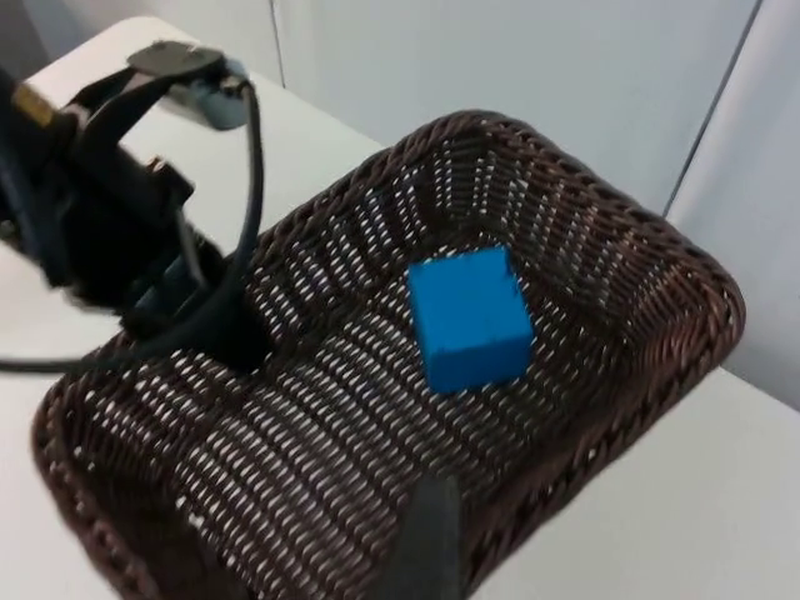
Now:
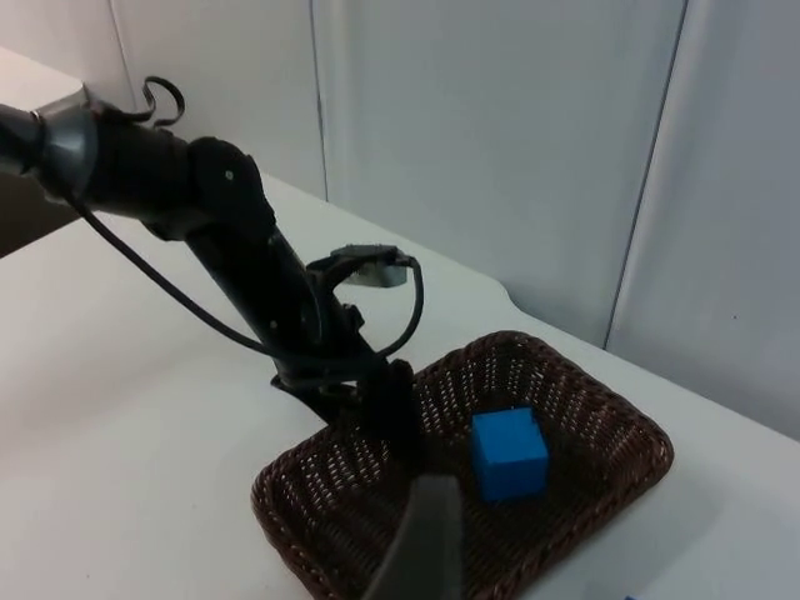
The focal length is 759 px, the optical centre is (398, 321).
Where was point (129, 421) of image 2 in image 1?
hidden
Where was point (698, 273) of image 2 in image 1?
[775, 244]
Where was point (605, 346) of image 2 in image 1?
hidden
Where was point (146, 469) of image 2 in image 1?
hidden
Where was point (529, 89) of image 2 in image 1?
out of view
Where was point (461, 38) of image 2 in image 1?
out of view
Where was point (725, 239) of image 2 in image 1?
out of view
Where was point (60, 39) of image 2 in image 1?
out of view
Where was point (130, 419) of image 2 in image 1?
hidden
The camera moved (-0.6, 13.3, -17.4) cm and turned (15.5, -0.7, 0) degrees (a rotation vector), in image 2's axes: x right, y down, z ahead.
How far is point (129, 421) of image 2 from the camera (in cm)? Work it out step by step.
Match in image 1: hidden, so can't triangulate
Estimated depth ≈ 70.0 cm
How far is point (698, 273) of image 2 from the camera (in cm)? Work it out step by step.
Match in image 1: (775, 244)
Lens distortion: small
Without the rotation = (775, 244) rotated by (-15.5, 0.7, 0) degrees = (790, 451)
Parallax in y = 451 − 273 = 178 px
Pixels from centre = 451 − 321 = 130 px
Depth = (focal length × move down − pixels from centre × move ahead) ÷ parallax = (759 × 13.3 − 130 × (-17.4)) ÷ 178 = (10094.7 − (-2262)) ÷ 178 = 12356.7 ÷ 178 = 69.4 cm
